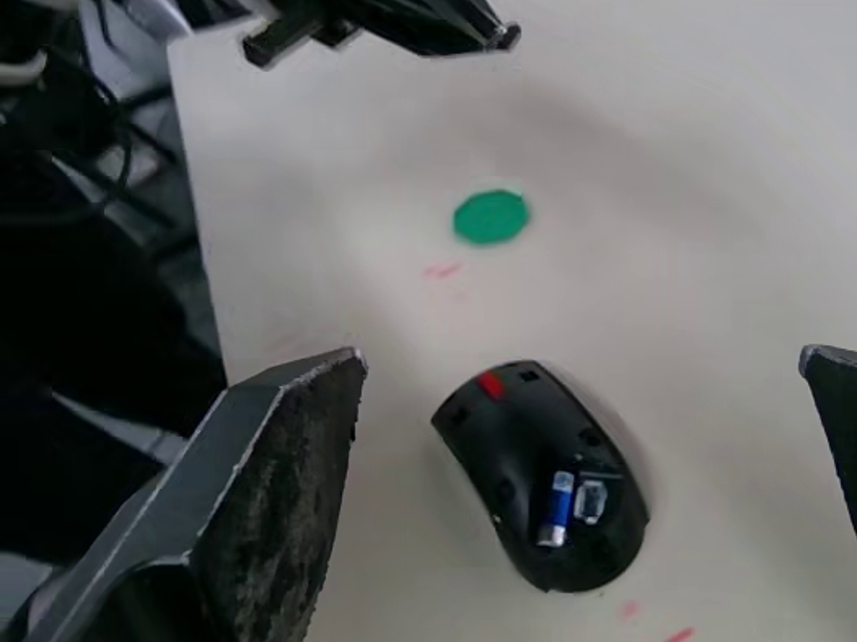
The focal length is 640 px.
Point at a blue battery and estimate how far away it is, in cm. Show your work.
Location: (554, 512)
Edges: (549, 546), (565, 471)
Apparent span = √((565 − 549)² + (546 − 471)²) = 77 px
Real span ≈ 2.7 cm
Depth = focal length × real span / apparent span = 640 × 2.7 / 77 = 22.4 cm
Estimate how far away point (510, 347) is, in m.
0.32
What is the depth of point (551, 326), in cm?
32.0
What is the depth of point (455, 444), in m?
0.27
